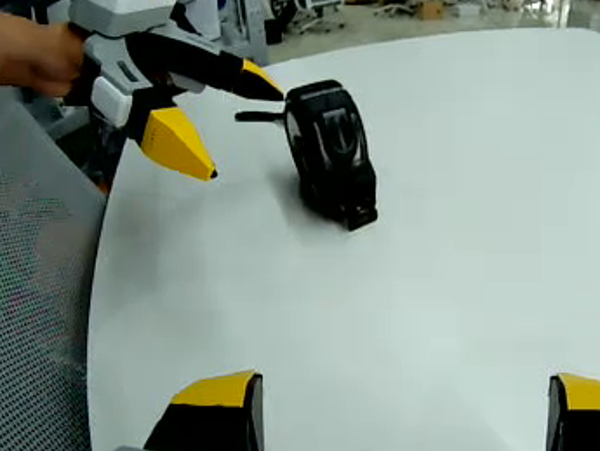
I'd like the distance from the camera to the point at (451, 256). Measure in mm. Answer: 220 millimeters
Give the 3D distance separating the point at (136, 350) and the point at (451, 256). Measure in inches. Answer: 8.4 inches
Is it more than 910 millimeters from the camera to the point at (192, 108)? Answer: nope
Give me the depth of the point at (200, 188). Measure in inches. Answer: 13.5 inches
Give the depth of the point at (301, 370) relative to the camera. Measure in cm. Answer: 18.6 centimeters
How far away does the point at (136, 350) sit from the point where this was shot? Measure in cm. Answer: 21.4 centimeters
